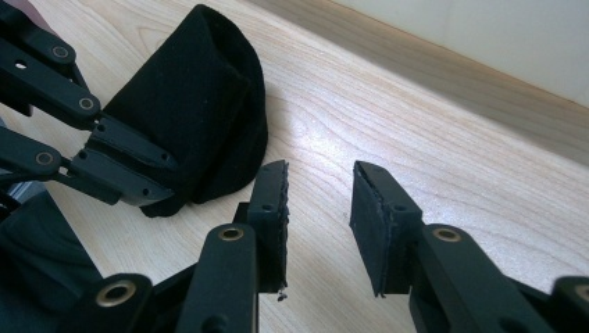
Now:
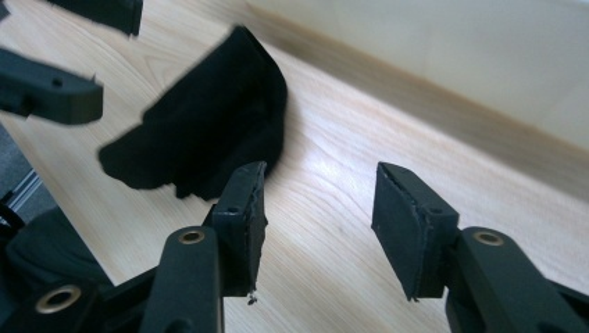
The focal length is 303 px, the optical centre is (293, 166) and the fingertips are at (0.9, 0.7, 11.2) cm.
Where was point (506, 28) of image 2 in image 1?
out of view
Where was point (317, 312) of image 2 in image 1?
[315, 306]
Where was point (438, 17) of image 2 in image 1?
out of view
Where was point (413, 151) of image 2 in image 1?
[429, 129]
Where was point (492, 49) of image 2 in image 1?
out of view
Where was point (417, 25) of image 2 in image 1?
out of view
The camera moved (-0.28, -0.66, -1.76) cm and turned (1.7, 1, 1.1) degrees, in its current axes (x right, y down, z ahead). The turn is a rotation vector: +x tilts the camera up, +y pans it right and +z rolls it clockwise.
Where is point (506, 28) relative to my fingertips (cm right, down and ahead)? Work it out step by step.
Match in image 1: out of view, so can't triangulate
Depth ≈ 10.9 cm
Right of the camera = (x - centre x) · depth / focal length = (506 - 293) · 10.9 / 303 = 7.7 cm
Down from the camera = (y - centre y) · depth / focal length = (28 - 166) · 10.9 / 303 = -5.0 cm
From the fingertips = (right, down, depth) - fingertips = (7.7, -5.0, 10.9) - (0.9, 0.7, 11.2) = (6.8, -5.7, -0.3) cm
If I closed now, would that point be between the fingertips? no
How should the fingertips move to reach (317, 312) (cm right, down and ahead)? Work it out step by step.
Match in image 1: (315, 306)
Lens distortion: small
Corrected for the turn = (315, 306) rotated by (-1.7, -1, -1.1) degrees = (313, 316)
Shift in x = 313 - 317 = -4 px, too small to triangulate
Depth ≈ 14.6 cm
Right of the camera = (x - centre x) · depth / focal length = (317 - 293) · 14.6 / 303 = 1.2 cm
Down from the camera = (y - centre y) · depth / focal length = (312 - 166) · 14.6 / 303 = 7.0 cm
From the fingertips = (right, down, depth) - fingertips = (1.2, 7.0, 14.6) - (0.9, 0.7, 11.2) = (0.3, 6.3, 3.4) cm
If I closed now, would that point be between the fingertips? no
